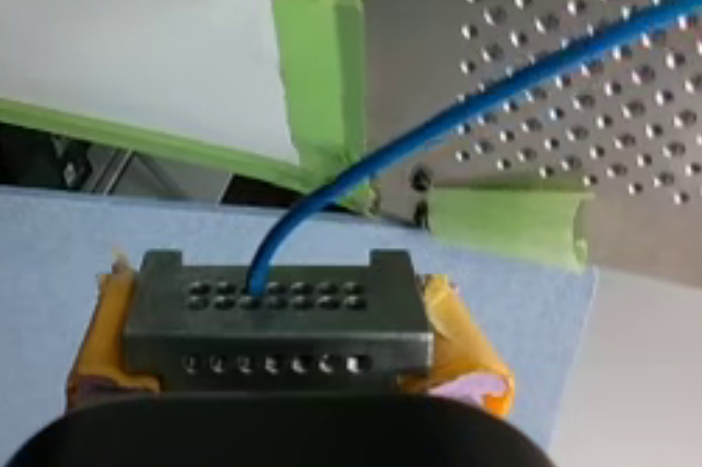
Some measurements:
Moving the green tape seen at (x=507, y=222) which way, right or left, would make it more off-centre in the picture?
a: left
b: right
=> b
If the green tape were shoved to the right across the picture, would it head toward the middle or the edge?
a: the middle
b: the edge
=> b
